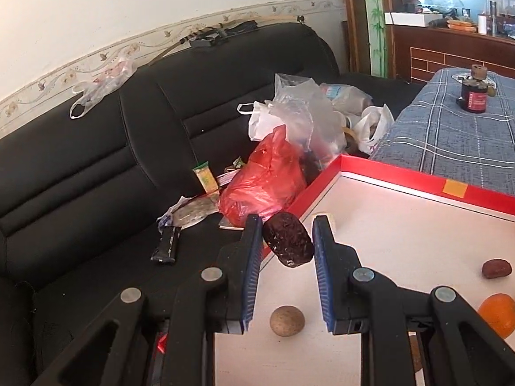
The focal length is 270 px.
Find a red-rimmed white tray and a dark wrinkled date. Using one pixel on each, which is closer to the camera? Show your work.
Red-rimmed white tray: pixel (426, 231), depth: about 22.1 cm
Dark wrinkled date: pixel (286, 236), depth: about 11.1 cm
Comparison: 11.1 < 22.1
Closer: dark wrinkled date
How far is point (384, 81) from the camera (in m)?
1.28
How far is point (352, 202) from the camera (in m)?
0.27
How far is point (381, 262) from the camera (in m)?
0.20
